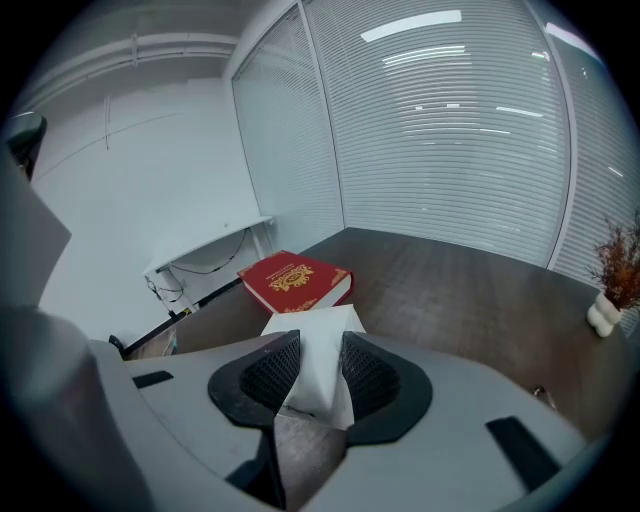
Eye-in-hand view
What's the distance to the point at (244,162) from the camera position? In mm, please. -> 1293 mm
how far away is the point at (348,138) from the camera in this shot
In mm, please. -> 623 mm
Along the viewing direction, how far away is the point at (252,299)? In mm, please. -> 366 mm
How far is the point at (197,275) from where the picture was taken? In mm, please. -> 1253 mm
Is the camera more than 100 mm away from the point at (220,308)? -> yes
Measure the point at (244,162) to the point at (220,308), straight line. In mm, please. -> 1549 mm
